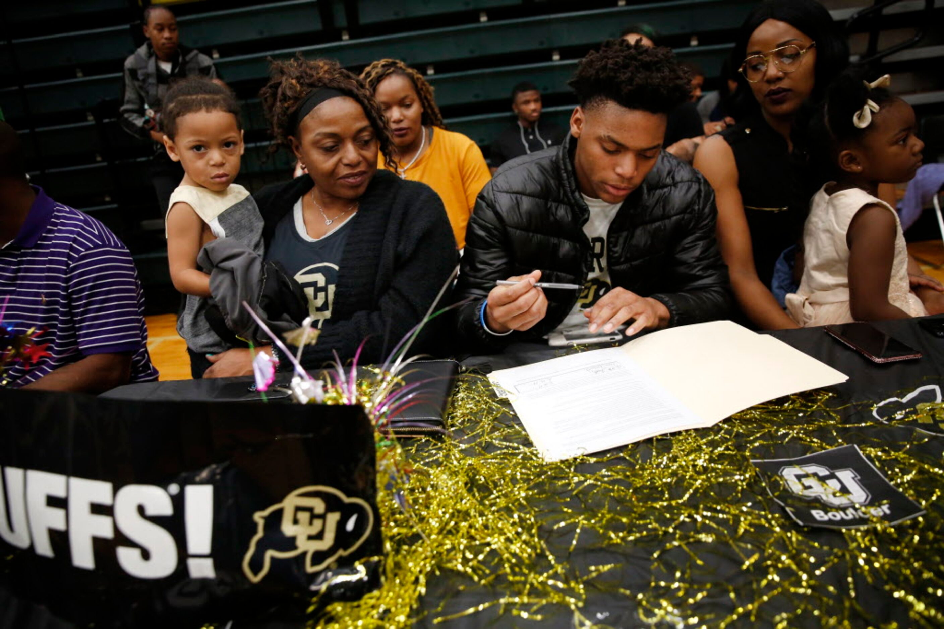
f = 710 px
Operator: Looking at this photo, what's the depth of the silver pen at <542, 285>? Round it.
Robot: 98 centimetres
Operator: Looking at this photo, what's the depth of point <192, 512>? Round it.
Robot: 59 centimetres
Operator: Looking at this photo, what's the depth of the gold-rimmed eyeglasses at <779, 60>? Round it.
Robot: 138 centimetres
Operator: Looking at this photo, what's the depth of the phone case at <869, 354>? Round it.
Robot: 87 centimetres
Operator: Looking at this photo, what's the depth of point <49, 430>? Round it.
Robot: 61 centimetres
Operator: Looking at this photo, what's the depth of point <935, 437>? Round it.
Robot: 73 centimetres
